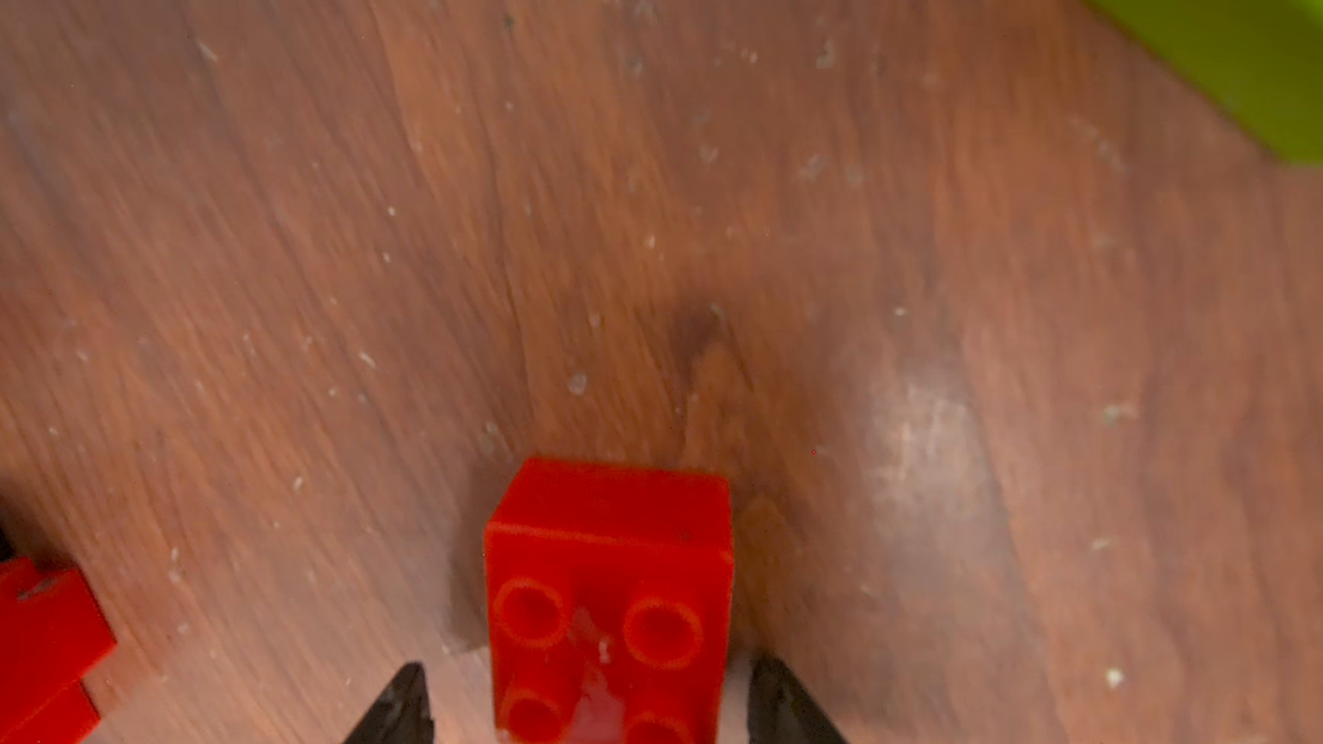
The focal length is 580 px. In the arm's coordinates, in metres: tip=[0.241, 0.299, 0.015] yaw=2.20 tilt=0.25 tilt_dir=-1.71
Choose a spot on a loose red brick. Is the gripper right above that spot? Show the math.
Loose red brick: at (607, 612)
Spot straight below the gripper: (598, 697)
Gap right in the image ≈ 0.002 m
Gap up in the image ≈ 0.023 m
Image right, in the arm's axes = (cos(yaw), sin(yaw)) = (cos(2.20), sin(2.20)) = (-0.589, 0.808)
Image up, in the arm's axes = (-sin(yaw), cos(yaw)) = (-0.808, -0.589)
Move = gap right × image right + gap up × image up = 0.002 × (-0.589, 0.808) + 0.023 × (-0.808, -0.589) = (-0.020, -0.012) m
Target = tip + move = (0.241, 0.299) + (-0.020, -0.012) = (0.221, 0.287) m
Distance to move = √((-0.020)² + (-0.012)²) = 0.023 m
Lined up (within 0.02 m)? 0.023 ≥ 0.02, so no
